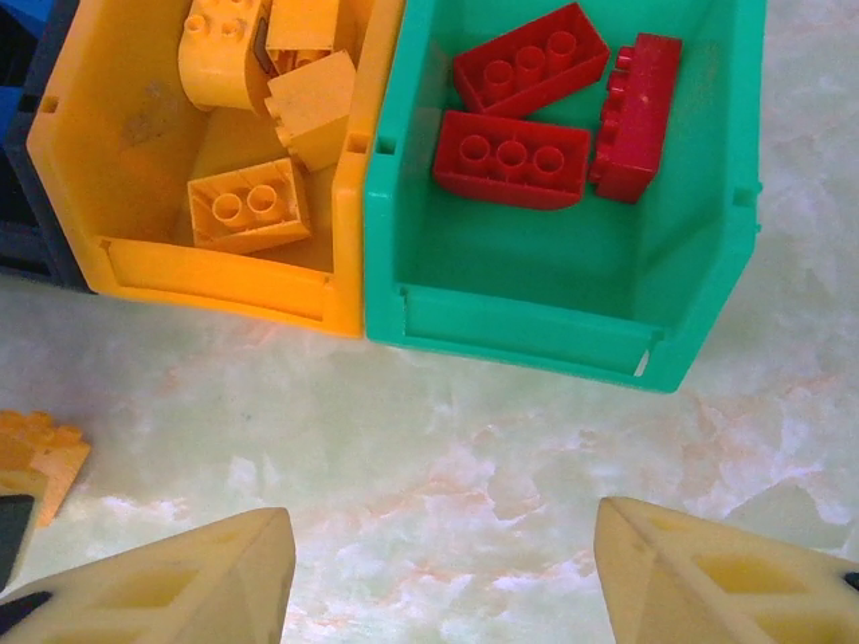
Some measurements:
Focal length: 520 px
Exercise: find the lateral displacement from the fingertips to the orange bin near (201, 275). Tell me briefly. Best guess: 0.094 m left.
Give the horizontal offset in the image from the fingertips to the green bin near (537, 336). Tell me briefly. About 0.037 m right, I think.
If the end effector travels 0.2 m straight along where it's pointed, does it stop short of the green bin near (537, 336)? Nope
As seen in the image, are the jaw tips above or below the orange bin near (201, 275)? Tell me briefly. In the image, the jaw tips are below the orange bin near (201, 275).
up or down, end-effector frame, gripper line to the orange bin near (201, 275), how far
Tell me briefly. 0.002 m up relative to the gripper axis.
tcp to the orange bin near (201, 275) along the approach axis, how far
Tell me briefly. 0.127 m or so.
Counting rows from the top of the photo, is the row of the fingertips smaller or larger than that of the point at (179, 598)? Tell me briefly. The row number is smaller for the fingertips.
